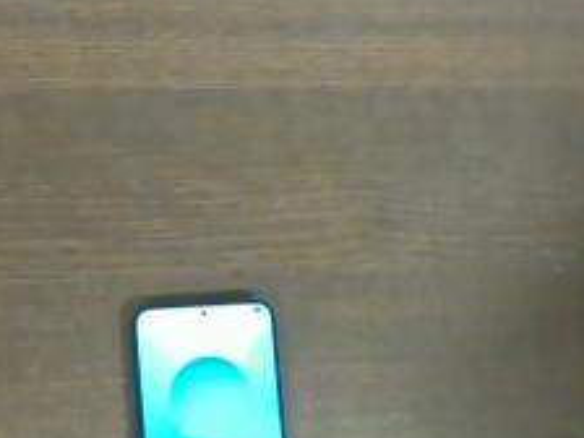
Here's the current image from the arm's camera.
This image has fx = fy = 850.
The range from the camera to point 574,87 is 55.9 cm.
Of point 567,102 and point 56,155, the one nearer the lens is point 56,155.
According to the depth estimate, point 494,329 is 50.2 cm from the camera.
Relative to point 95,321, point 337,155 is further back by 6.7 cm.
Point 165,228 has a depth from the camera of 45.5 cm.
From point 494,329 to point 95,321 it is 22.7 cm.
